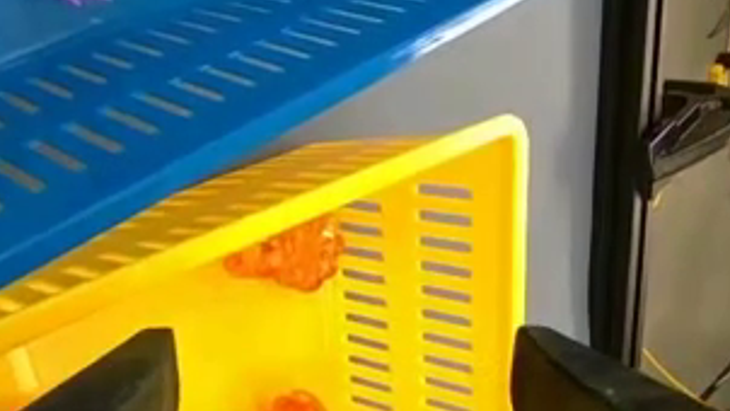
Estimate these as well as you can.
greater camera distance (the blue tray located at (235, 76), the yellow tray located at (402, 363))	The yellow tray
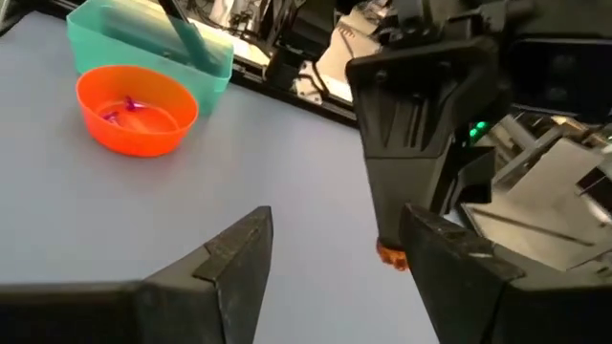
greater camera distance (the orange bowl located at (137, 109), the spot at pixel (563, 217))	The spot at pixel (563, 217)
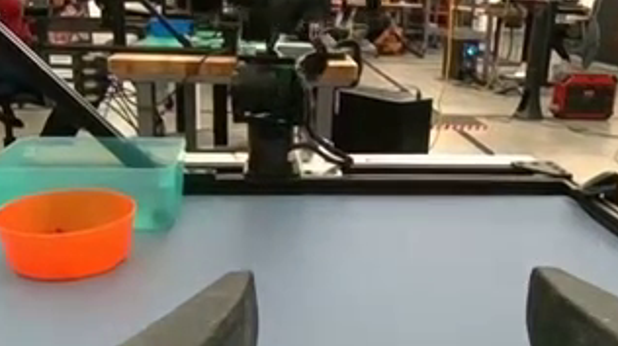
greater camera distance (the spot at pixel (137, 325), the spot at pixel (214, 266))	The spot at pixel (214, 266)
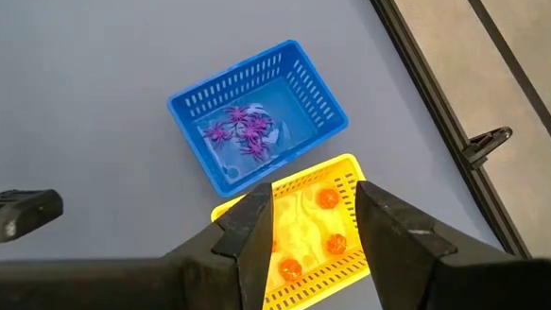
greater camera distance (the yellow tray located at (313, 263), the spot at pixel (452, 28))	The spot at pixel (452, 28)
